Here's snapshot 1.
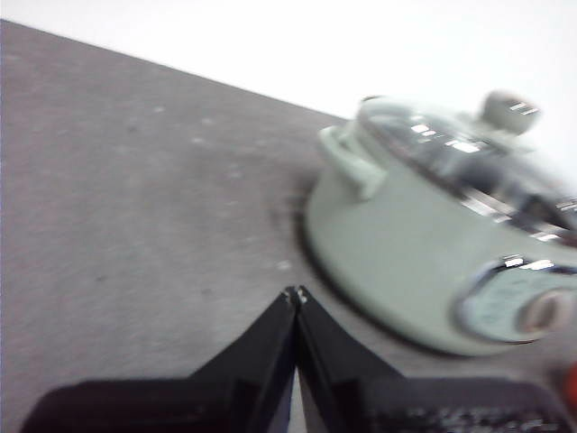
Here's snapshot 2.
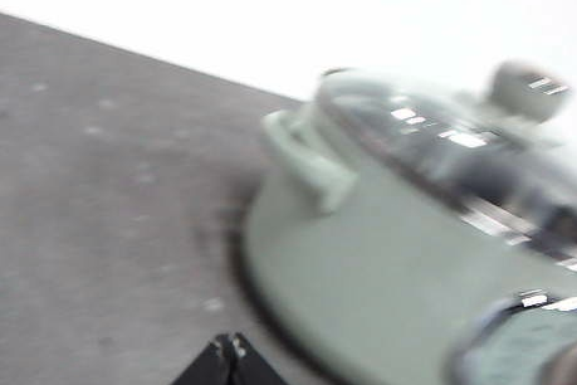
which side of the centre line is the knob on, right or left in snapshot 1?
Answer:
right
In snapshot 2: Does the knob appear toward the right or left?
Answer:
right
